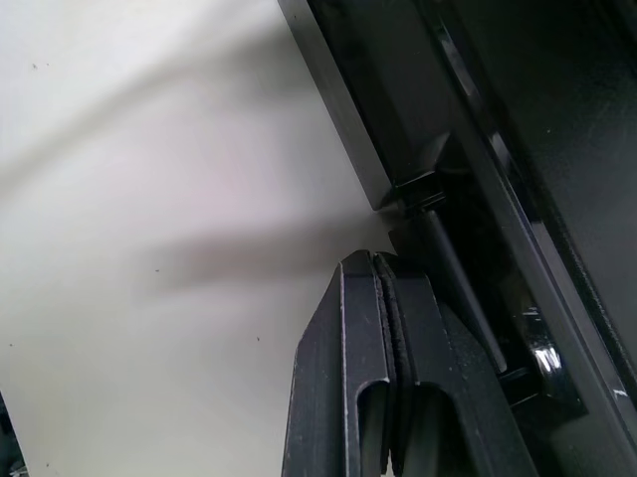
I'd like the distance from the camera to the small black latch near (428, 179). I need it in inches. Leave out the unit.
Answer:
3.1
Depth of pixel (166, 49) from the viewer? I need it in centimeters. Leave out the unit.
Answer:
11.2
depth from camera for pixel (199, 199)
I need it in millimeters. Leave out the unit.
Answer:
107
